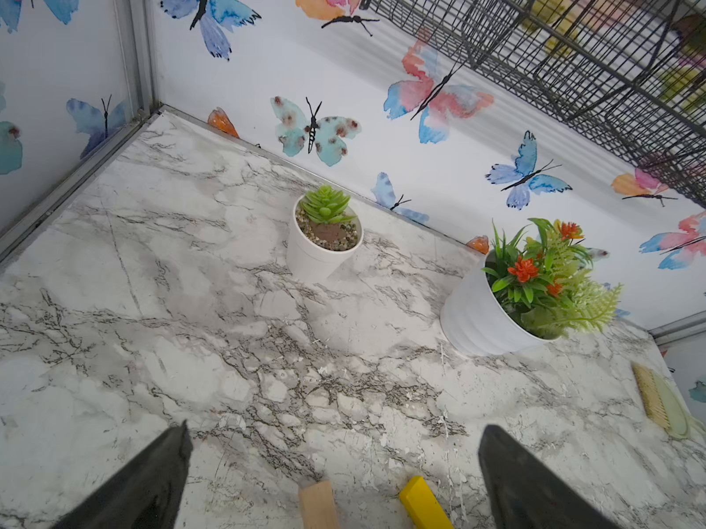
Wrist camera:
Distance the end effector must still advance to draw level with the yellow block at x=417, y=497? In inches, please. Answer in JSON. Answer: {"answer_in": 4.5}
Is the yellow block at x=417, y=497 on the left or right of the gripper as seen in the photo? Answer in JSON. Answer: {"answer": "right"}
